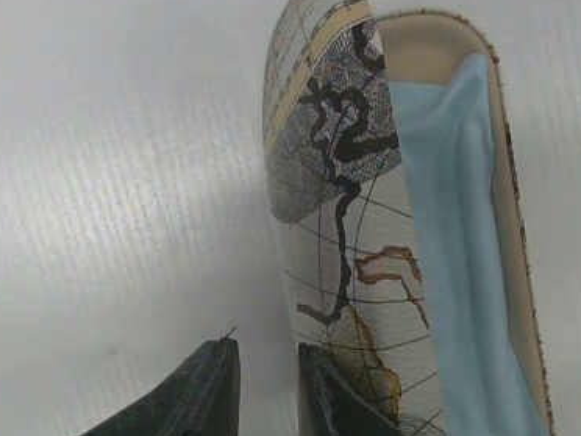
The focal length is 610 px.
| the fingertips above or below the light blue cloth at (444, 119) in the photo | below |
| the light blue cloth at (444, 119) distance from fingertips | 0.08 m |
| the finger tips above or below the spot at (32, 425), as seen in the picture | above |
